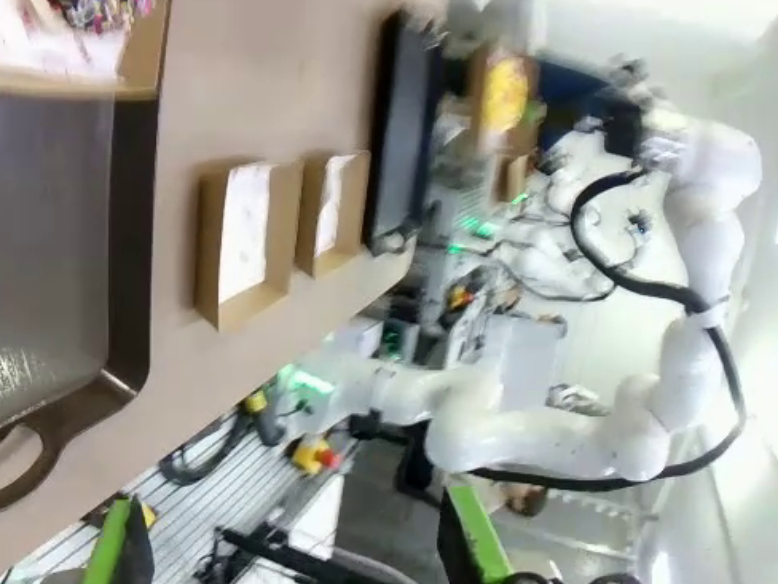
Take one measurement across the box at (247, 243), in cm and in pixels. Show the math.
Physical size ≈ 15.6 cm
Edge pixels: (243, 324), (252, 160)
Size in the image = √((252 − 243)² + (324 − 160)²) = 164 px
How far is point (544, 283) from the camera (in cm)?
362.1
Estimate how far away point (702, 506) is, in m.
2.90
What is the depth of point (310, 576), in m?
0.82
